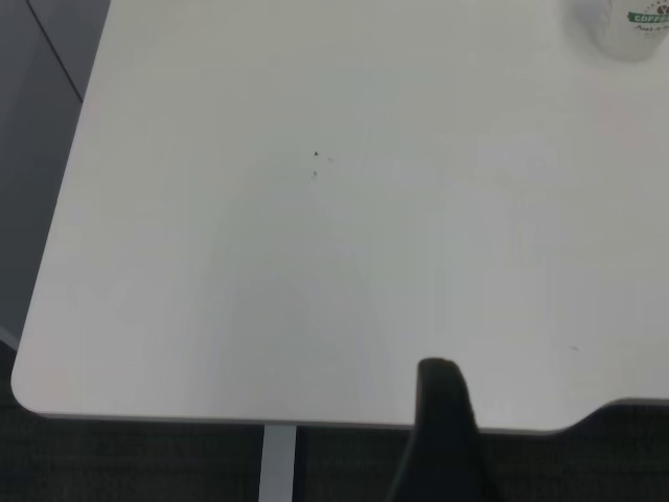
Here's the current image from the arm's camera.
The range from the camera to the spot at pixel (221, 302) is 50.6 cm.
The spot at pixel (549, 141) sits 56.6 cm from the camera.
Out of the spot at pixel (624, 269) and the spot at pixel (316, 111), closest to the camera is the spot at pixel (624, 269).
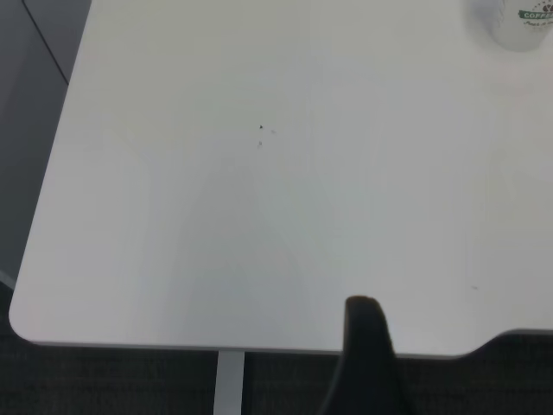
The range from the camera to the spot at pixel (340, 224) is 51.3 cm.
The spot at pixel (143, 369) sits 128.3 cm from the camera.
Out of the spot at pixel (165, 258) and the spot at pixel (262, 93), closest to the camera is the spot at pixel (165, 258).
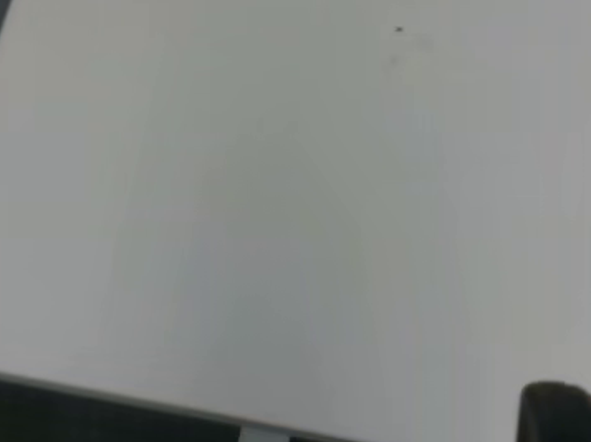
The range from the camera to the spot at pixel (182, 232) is 51.9 cm.
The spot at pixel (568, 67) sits 55.3 cm from the camera.
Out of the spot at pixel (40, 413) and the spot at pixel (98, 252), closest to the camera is the spot at pixel (98, 252).
